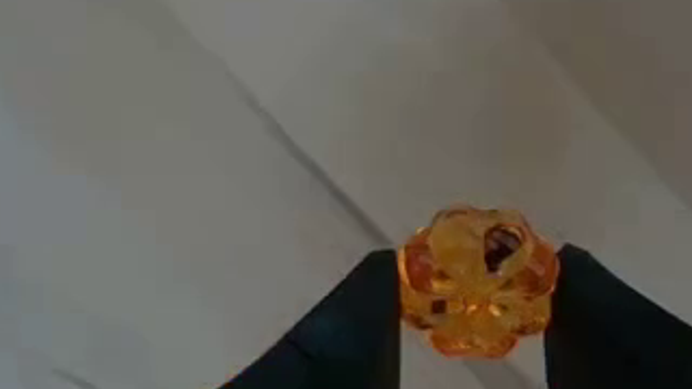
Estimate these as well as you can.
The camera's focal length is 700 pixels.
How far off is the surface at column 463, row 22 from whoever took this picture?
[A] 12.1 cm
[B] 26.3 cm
[A] 12.1 cm
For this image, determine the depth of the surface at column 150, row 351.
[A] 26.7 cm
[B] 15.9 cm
[B] 15.9 cm
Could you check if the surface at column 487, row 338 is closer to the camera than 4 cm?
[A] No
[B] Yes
[A] No
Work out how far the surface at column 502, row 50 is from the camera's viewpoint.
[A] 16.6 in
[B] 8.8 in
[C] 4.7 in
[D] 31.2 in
[C] 4.7 in
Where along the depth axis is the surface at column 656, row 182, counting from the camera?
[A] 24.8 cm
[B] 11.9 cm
[B] 11.9 cm
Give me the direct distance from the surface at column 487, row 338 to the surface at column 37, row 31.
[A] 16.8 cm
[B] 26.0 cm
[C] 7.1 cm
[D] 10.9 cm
[D] 10.9 cm
